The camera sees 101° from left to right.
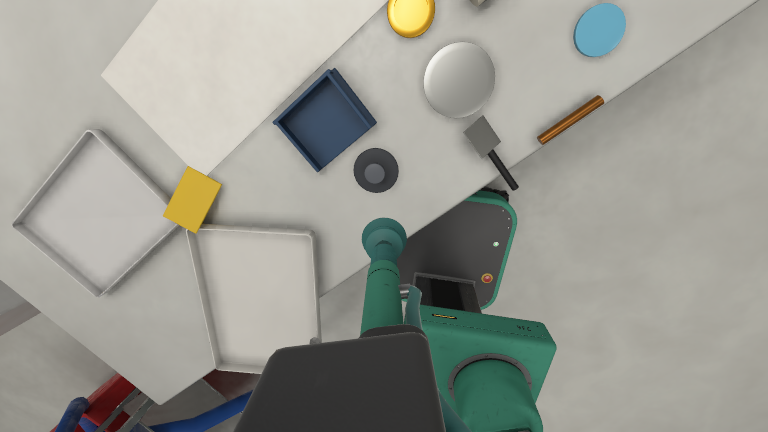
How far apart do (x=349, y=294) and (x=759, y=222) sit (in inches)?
78.12

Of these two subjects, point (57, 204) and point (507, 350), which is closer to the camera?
point (507, 350)

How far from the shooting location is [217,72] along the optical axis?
675 mm

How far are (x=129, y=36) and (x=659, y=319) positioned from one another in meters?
2.409

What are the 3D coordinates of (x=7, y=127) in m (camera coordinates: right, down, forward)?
(-0.910, -0.214, 0.765)

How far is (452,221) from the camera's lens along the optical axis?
1.300 metres

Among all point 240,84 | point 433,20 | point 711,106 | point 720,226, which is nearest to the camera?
point 433,20

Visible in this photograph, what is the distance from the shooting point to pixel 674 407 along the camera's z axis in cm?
186.0

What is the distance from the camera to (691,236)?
1.498 meters

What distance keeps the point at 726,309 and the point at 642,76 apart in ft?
5.781

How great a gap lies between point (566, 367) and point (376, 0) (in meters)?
2.070

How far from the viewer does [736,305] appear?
160.1 centimetres

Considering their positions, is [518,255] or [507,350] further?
[518,255]

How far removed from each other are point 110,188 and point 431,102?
0.814 metres

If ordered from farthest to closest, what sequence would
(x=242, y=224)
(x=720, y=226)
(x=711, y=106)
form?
(x=720, y=226)
(x=711, y=106)
(x=242, y=224)

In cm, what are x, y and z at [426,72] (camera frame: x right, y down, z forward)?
(8.5, -28.8, 63.6)

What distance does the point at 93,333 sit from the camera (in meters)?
0.981

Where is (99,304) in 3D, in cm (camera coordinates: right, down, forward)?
(-84.2, 26.2, 93.7)

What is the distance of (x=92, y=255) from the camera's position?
34.32 inches

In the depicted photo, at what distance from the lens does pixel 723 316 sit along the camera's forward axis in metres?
1.629

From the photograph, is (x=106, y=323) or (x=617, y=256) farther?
(x=617, y=256)

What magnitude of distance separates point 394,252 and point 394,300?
59 millimetres

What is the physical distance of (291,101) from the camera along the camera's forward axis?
2.253 ft
